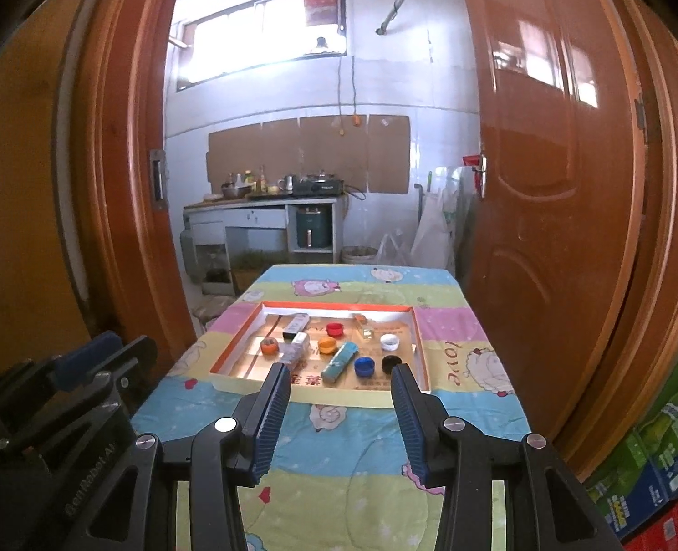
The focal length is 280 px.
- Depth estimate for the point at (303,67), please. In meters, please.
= 1.916
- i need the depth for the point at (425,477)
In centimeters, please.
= 6.0
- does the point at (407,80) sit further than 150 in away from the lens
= No
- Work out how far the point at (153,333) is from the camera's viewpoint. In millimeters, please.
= 375
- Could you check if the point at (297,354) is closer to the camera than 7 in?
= No
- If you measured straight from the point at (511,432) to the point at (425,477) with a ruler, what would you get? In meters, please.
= 0.313
